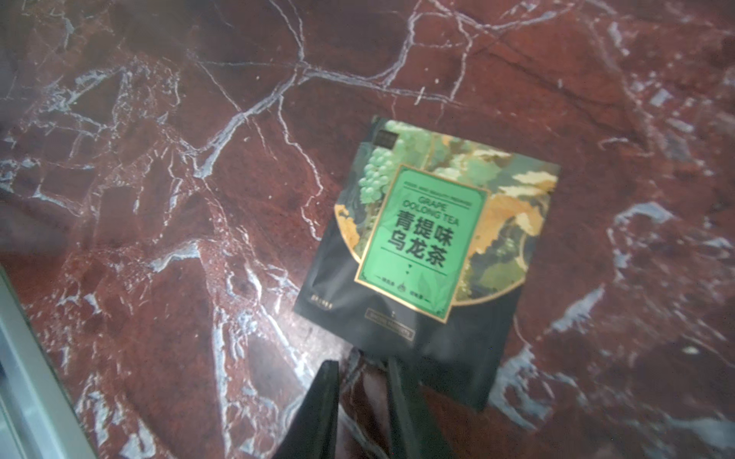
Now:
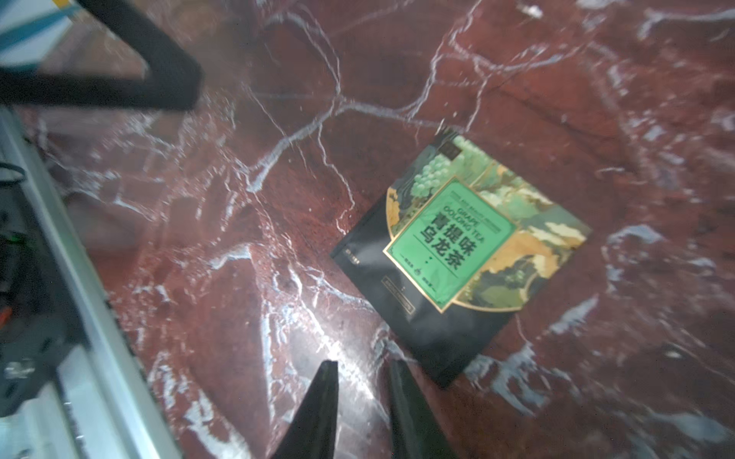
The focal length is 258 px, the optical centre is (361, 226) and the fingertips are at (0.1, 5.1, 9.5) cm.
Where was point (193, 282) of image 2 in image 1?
[130, 288]
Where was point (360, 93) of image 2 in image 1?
[327, 58]
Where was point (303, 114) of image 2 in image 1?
[260, 85]
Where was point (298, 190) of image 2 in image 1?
[255, 174]
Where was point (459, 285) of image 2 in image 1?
[452, 282]
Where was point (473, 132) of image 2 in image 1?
[458, 101]
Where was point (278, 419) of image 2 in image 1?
[235, 450]
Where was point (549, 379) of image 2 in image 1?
[552, 385]
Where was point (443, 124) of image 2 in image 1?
[424, 93]
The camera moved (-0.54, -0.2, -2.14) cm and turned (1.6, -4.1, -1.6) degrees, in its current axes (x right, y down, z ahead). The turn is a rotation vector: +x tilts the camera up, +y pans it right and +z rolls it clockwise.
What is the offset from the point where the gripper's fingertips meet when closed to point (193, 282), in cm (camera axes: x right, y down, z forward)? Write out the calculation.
Same point in image 1: (130, 288)
Lens distortion: small
Without the rotation = (130, 288) rotated by (-1.6, 4.1, 1.6) degrees = (158, 286)
Parallax in x = 158 - 193 = -35 px
Pixels from centre = 158 - 361 = -203 px
Depth = (focal length · move right - pixels from centre · move ahead) / parallax = (258 · (-0.54) - (-203) · (-2.14)) / (-35) = (-139.32 - 434.42) / (-35) = -573.74 / (-35) = 16.4 cm
Right of the camera ≈ -10.6 cm
Down from the camera ≈ 3.3 cm
Offset = (right, down, depth) - fingertips = (-10.6, 3.3, 16.4) - (0.1, 5.1, 9.5) = (-10.7, -1.8, 6.9) cm
Between the fingers? no
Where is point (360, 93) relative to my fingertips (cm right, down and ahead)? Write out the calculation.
Same point in image 1: (327, 58)
Lens distortion: small
Without the rotation = (327, 58) rotated by (-1.6, 4.1, 1.6) degrees = (351, 68)
Parallax in y = 68 - 93 = -25 px
Pixels from centre = 68 - 226 = -158 px
Depth = (focal length · move down - pixels from centre · move ahead) / parallax = (258 · (-0.2) - (-158) · (-2.14)) / (-25) = (-51.6 - 338.12) / (-25) = -389.72 / (-25) = 15.6 cm
Right of the camera ≈ 0.0 cm
Down from the camera ≈ -7.5 cm
Offset = (right, down, depth) - fingertips = (0.0, -7.5, 15.6) - (0.1, 5.1, 9.5) = (-0.1, -12.6, 6.1) cm
Between the fingers? no
